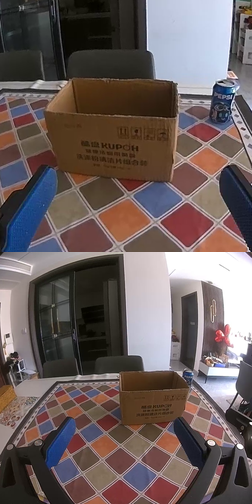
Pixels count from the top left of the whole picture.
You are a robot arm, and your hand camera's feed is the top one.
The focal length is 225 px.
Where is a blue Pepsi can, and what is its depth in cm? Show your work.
Position in the image: (223, 101)
Opposite edges: (215, 123), (228, 78)
Span in the image = sqrt((228 - 215)**2 + (123 - 78)**2) = 47 px
Physical span ~ 12.3 cm
Depth = focal length * physical span / span in the image = 225 * 12.3 / 47 = 58.9 cm
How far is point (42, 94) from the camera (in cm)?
79.0
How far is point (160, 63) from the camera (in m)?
1.581
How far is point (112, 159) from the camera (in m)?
0.391
